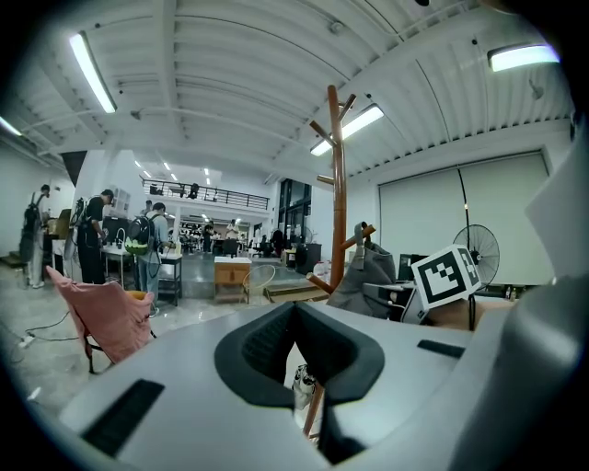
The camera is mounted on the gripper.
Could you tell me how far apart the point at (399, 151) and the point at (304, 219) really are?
452 cm.
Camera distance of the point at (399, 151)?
237 cm.
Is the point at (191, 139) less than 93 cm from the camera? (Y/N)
N.
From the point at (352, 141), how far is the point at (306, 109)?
117 cm.
